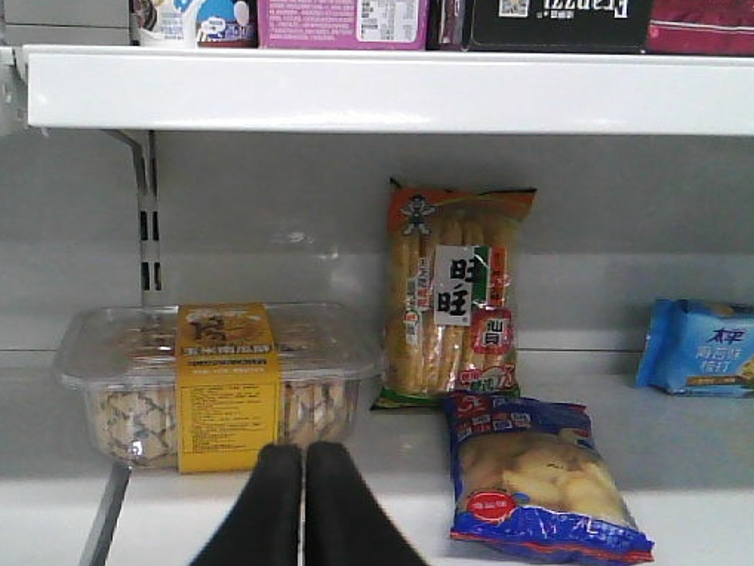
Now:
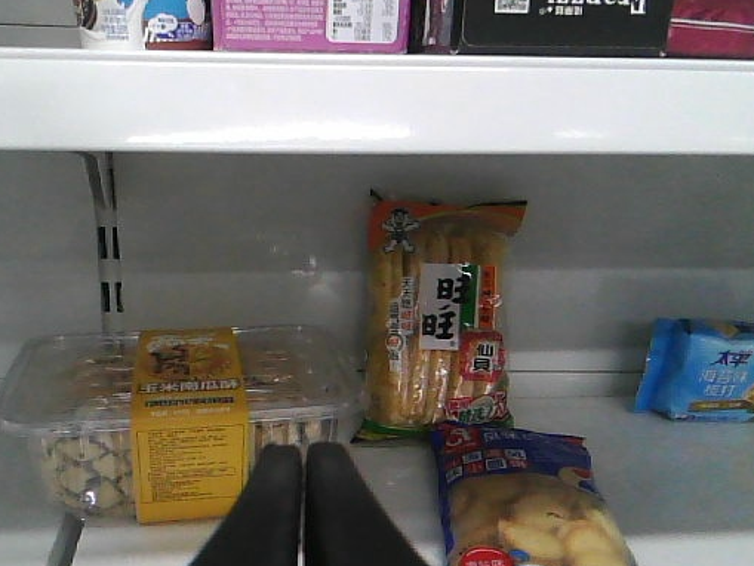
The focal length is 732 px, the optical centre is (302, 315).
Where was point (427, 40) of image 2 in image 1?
[442, 39]
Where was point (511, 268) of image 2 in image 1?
[520, 252]
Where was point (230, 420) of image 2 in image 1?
[263, 379]
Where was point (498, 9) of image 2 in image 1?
[502, 13]
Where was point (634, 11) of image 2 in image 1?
[618, 15]
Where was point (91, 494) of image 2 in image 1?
[138, 445]
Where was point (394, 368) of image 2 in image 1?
[411, 341]
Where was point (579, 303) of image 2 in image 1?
[585, 285]
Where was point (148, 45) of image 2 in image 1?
[201, 44]
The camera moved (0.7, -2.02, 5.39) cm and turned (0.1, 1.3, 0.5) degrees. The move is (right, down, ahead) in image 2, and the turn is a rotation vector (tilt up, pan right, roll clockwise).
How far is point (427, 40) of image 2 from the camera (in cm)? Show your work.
In image 1: (442, 39)
Lens distortion: small
Without the rotation = (442, 39) rotated by (-0.1, -1.3, -0.5) degrees = (422, 40)
Parallax in x = 422 - 427 = -5 px, too small to triangulate
Depth: about 31.2 cm
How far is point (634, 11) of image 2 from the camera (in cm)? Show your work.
In image 1: (618, 15)
Lens distortion: small
Without the rotation = (618, 15) rotated by (-0.1, -1.3, -0.5) degrees = (596, 17)
Parallax in x = 596 - 634 = -38 px
Pixels from centre = 596 - 302 = 294 px
Depth = (focal length * move right - pixels from centre * move ahead) / parallax = (732 * 0.7 - 294 * 5.39) / (-38) = (512.4 - 1584.66) / (-38) = -1072.26 / (-38) = 28.2 cm
